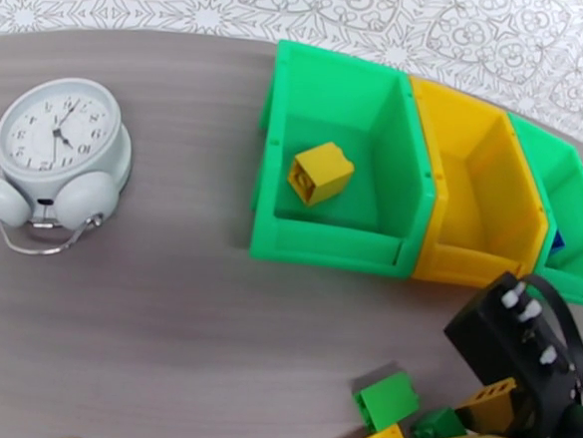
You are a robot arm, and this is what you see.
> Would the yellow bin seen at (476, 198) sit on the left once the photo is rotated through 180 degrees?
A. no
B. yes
B
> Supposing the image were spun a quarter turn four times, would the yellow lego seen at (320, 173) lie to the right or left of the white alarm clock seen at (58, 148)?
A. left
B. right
B
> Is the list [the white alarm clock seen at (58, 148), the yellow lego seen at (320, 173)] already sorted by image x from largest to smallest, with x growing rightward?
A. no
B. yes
A
